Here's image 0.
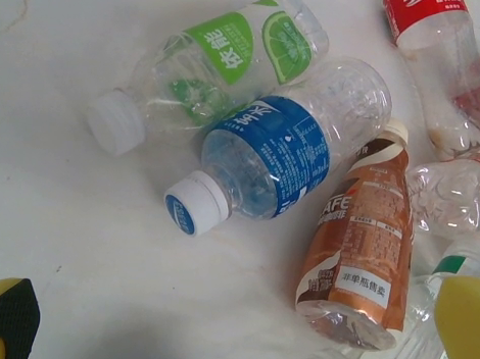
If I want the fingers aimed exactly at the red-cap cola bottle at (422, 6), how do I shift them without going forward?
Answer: right by 162 mm; up by 34 mm
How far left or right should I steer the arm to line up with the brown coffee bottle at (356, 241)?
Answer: right by 69 mm
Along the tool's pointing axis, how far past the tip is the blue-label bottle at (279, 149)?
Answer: 119 mm
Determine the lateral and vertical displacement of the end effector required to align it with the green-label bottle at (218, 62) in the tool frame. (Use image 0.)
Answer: left by 8 mm; up by 19 mm
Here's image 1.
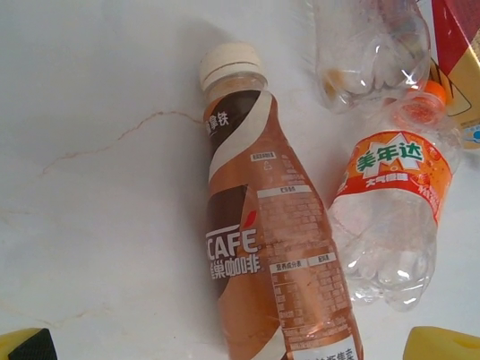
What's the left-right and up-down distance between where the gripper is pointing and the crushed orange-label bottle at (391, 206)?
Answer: right by 81 mm; up by 1 mm
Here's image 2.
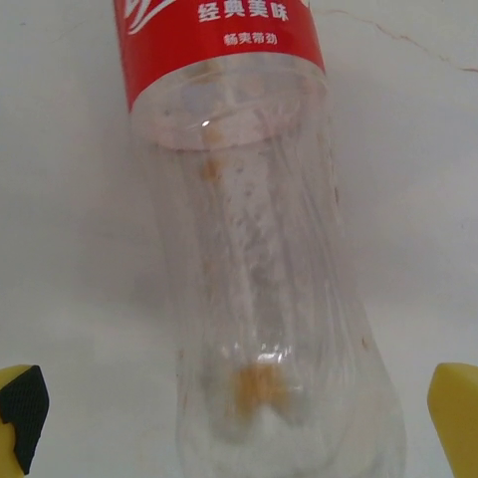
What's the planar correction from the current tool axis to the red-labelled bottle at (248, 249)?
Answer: right by 5 mm; up by 4 mm
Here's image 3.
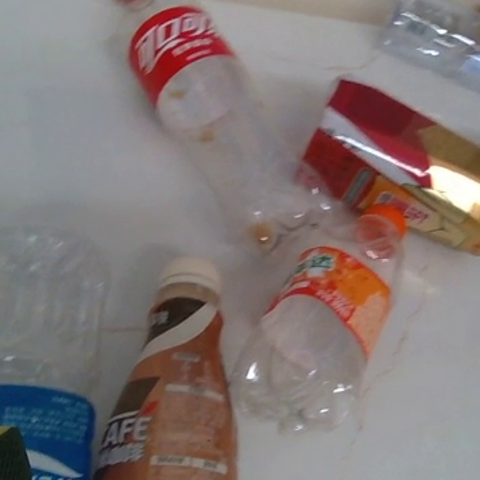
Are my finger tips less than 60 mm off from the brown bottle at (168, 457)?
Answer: no
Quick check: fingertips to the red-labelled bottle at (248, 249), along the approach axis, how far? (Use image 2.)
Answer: 63 mm
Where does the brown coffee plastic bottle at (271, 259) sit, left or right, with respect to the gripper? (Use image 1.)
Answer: right
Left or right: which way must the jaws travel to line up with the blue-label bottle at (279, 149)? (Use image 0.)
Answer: right
